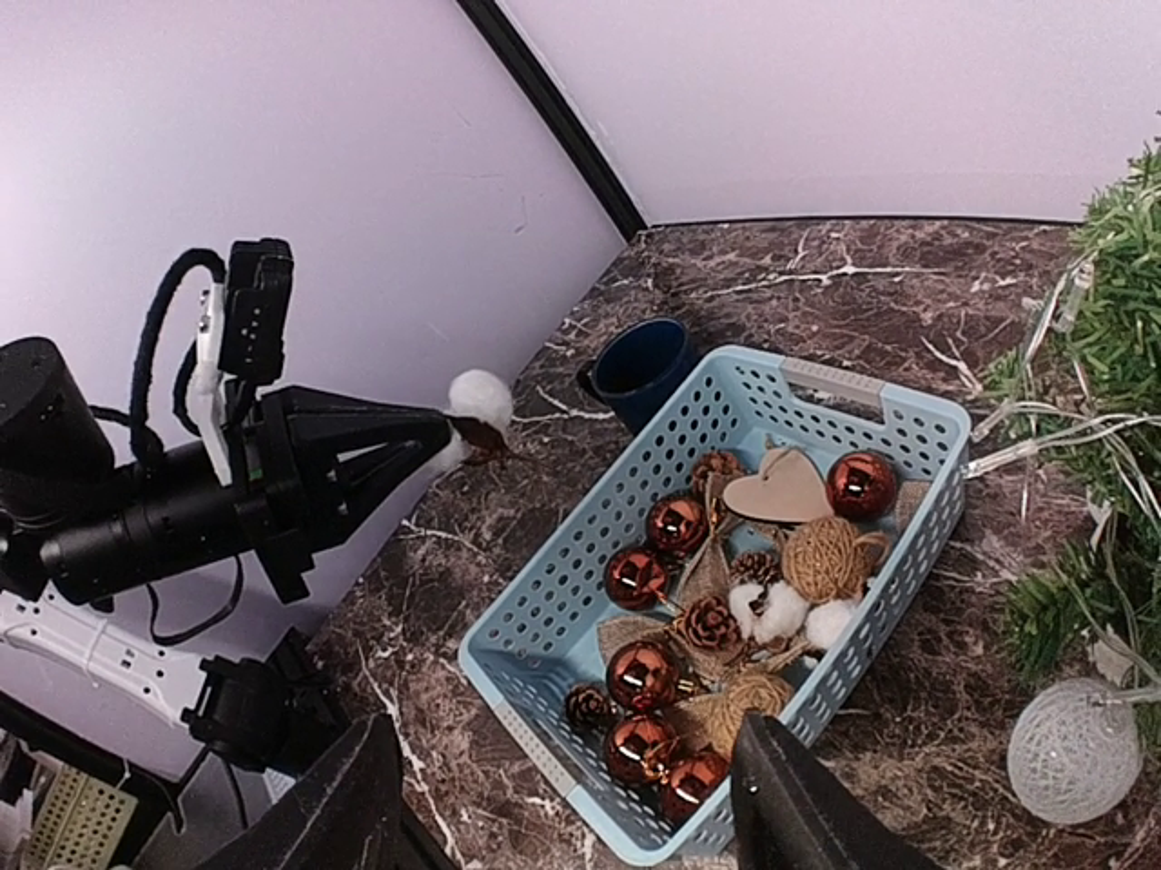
In order to be centred horizontally, the cotton boll at (784,615) would have to be shifted to the left.
Horizontal move in the image needed to bring the blue basket at (530,647) to the wooden heart at (788,490): right.
The horizontal direction the bigger pinecone at (708,624) must move in the image to reach the blue basket at (530,647) is left.
